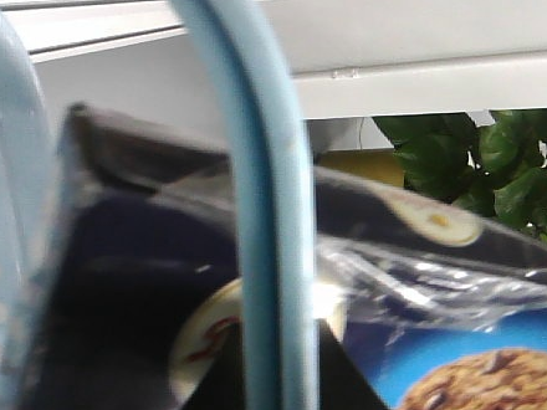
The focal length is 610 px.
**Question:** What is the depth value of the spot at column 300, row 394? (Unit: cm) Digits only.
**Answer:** 9.0

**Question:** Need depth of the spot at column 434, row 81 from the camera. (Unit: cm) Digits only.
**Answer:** 130.9

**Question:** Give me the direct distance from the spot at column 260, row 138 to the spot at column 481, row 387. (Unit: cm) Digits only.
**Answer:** 11.8

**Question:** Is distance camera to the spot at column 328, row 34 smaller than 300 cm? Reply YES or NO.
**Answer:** YES

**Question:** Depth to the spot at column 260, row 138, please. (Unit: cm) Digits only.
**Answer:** 8.1

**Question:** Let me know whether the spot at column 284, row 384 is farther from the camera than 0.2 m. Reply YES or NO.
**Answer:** NO

